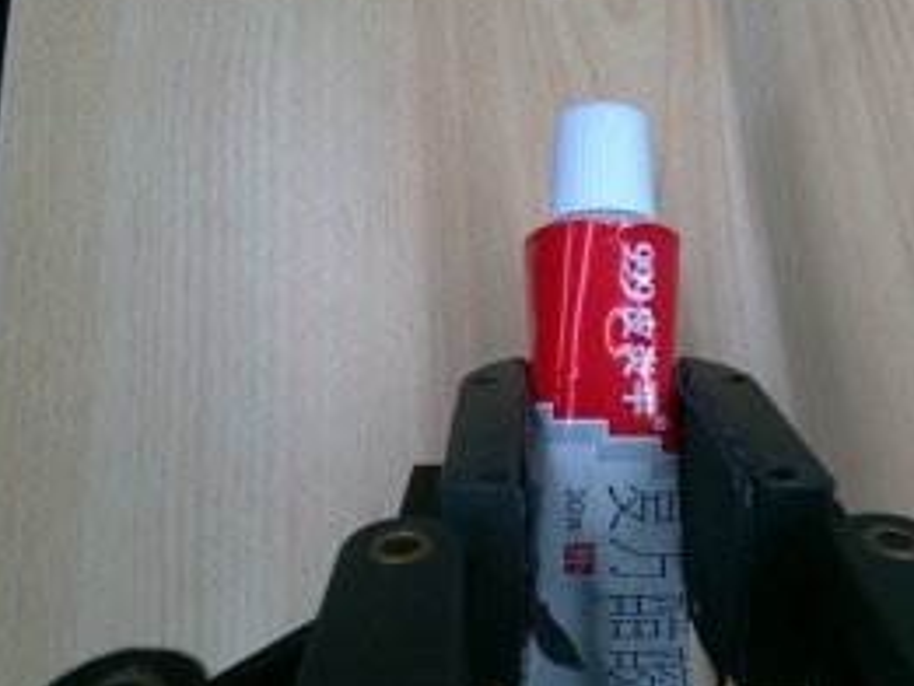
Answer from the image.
Is the red-and-white ointment tube's pixel x-coordinate less than half the image width?
[A] no
[B] yes
[A] no

Which direction of camera yaw, left or right, would take the red-and-white ointment tube farther from the middle of the image?
[A] right
[B] left
[B] left

To centre the white cap located at (604, 162) in the photo, should the white cap located at (604, 162) be slid right or left, as seen from the camera?
[A] left
[B] right
[A] left

